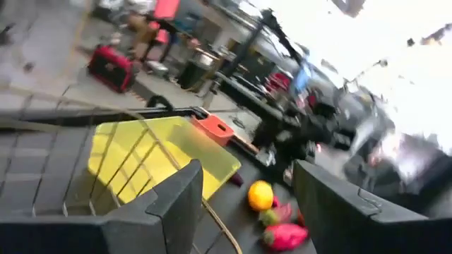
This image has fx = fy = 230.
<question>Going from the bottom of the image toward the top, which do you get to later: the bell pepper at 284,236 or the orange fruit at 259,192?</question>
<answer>The orange fruit</answer>
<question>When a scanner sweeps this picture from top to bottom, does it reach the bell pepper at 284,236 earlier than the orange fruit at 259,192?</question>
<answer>No</answer>
